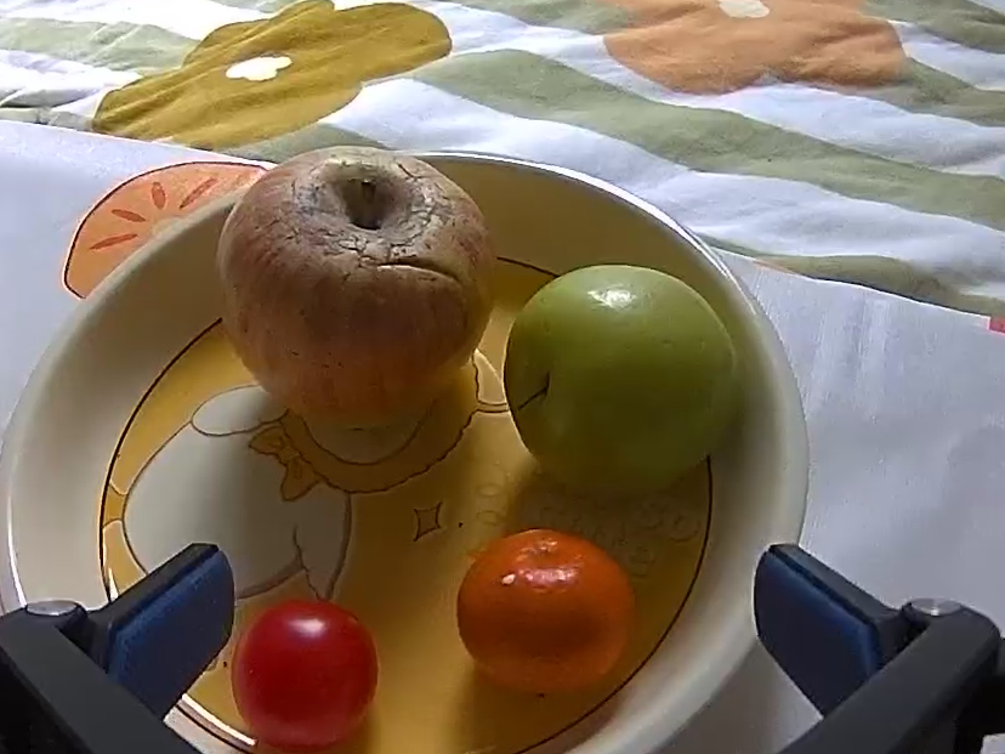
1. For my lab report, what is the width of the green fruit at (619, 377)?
5.5 centimeters
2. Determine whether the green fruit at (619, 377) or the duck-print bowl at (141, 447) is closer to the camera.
The green fruit
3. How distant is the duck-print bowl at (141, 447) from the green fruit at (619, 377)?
13.9 centimeters
